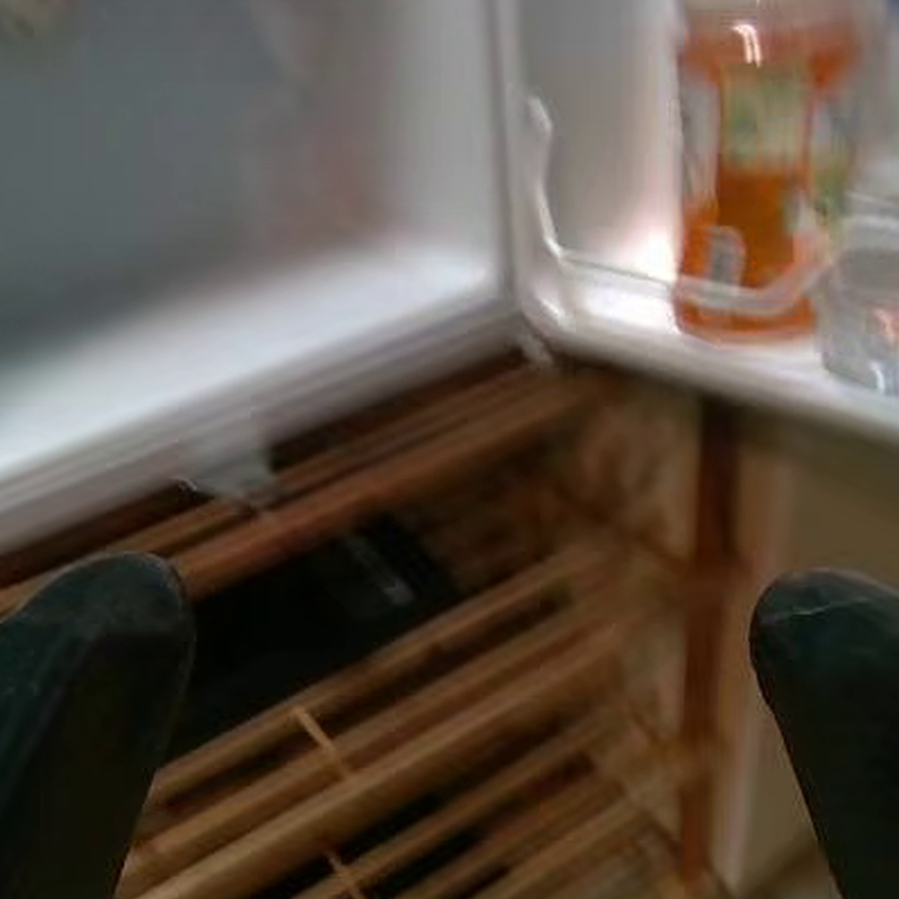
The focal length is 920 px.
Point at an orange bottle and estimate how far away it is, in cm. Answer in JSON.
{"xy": [773, 46], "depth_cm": 26.5}
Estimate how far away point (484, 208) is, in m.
0.406
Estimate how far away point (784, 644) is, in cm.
9.0
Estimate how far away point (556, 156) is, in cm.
36.9
